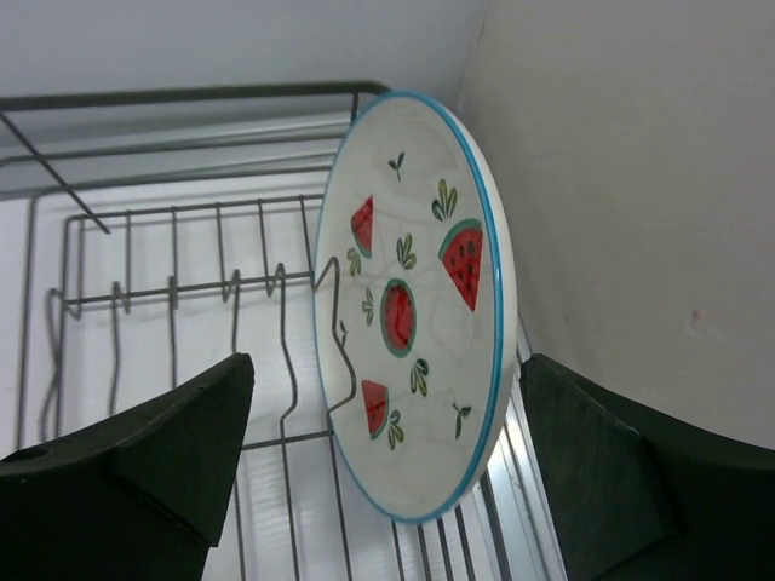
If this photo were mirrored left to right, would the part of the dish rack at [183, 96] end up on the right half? Yes.
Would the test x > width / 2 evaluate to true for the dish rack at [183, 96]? No.
